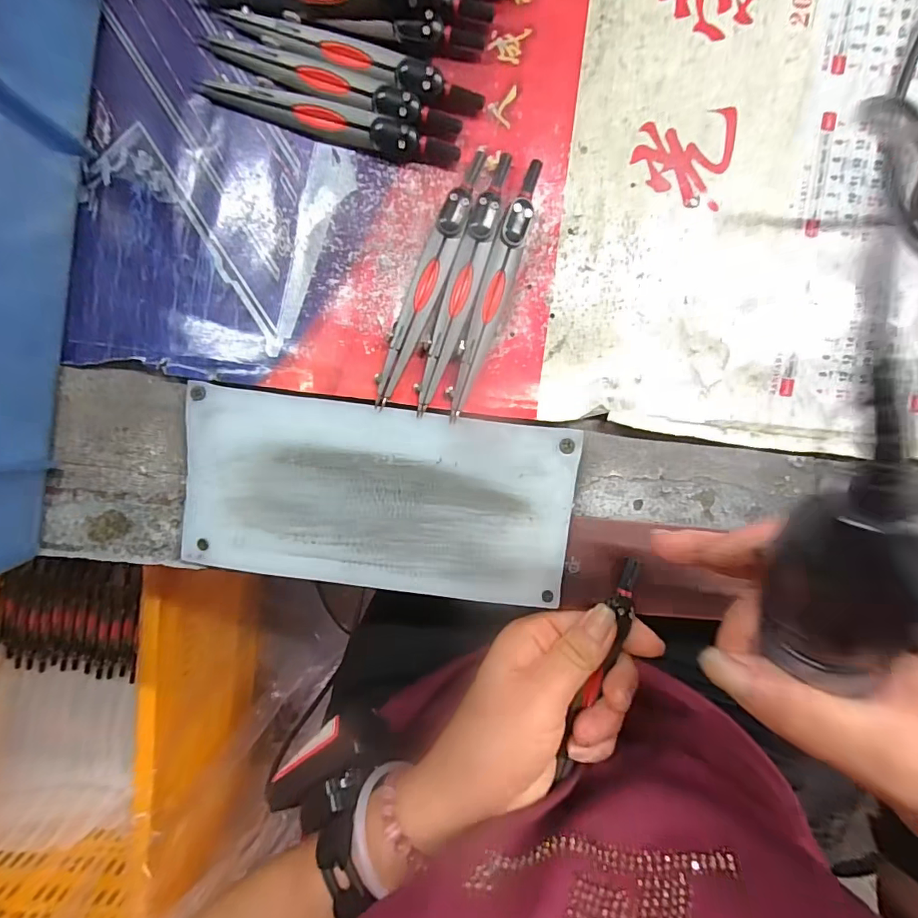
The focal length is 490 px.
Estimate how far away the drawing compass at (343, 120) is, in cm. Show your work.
Edges: (199, 86), (459, 158)
Real size ≈ 13.2 cm
Size in the image = √((459 - 199)² + (158 - 86)²) = 270 px
Depth = focal length × real size / size in the image = 490 × 13.2 / 270 = 24.0 cm
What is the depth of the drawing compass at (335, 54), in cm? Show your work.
Edges: (221, 9), (484, 103)
Real size ≈ 13.4 cm
Size in the image = √((484 - 221)² + (103 - 9)²) = 279 px
Depth = focal length × real size / size in the image = 490 × 13.4 / 279 = 23.5 cm
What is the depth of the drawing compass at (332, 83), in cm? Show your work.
Edges: (201, 41), (462, 126)
Real size ≈ 13.1 cm
Size in the image = √((462 - 201)² + (126 - 41)²) = 274 px
Depth = focal length × real size / size in the image = 490 × 13.1 / 274 = 23.4 cm
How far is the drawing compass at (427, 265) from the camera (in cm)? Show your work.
Edges: (479, 150), (379, 408)
Real size ≈ 13.7 cm
Size in the image = √((479 - 379)² + (408 - 150)²) = 277 px
Depth = focal length × real size / size in the image = 490 × 13.7 / 277 = 24.2 cm
